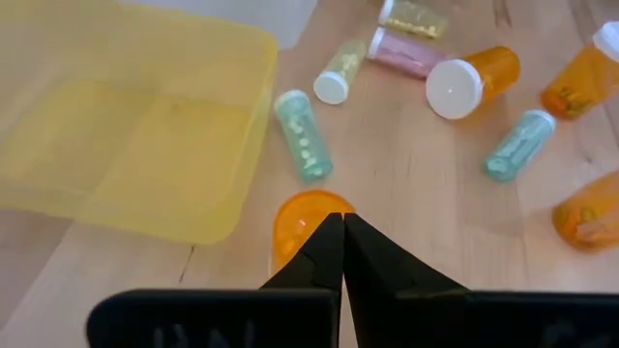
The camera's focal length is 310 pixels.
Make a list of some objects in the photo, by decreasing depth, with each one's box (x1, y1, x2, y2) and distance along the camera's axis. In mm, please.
- clear vial: [378, 0, 448, 39], 324 mm
- pink pill vial: [367, 27, 447, 79], 281 mm
- orange pill bottle: [541, 22, 619, 120], 253 mm
- clear vial: [313, 41, 367, 104], 251 mm
- orange pill bottle: [426, 46, 520, 120], 245 mm
- teal pill vial: [485, 110, 556, 182], 242 mm
- yellow plastic container: [0, 0, 278, 244], 234 mm
- teal pill vial: [275, 90, 334, 182], 229 mm
- orange pill bottle: [552, 171, 619, 252], 204 mm

